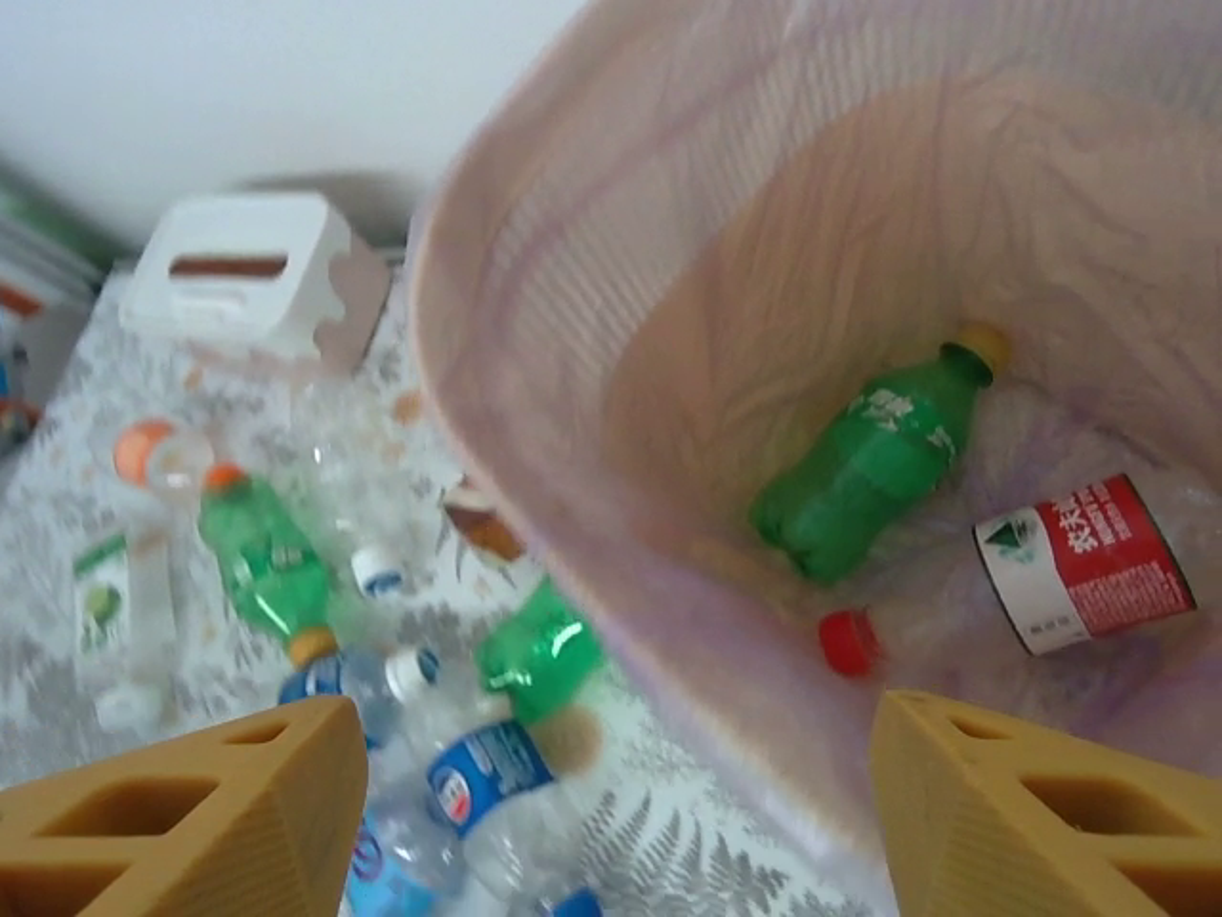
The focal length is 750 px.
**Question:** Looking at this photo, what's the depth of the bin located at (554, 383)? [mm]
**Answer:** 237 millimeters

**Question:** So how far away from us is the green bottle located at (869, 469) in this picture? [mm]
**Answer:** 374 millimeters

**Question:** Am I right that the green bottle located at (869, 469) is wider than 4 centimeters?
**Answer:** Yes

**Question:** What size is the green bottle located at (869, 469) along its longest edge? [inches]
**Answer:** 5.7 inches

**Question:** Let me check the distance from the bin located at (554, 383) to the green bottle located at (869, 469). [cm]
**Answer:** 20.3 centimeters

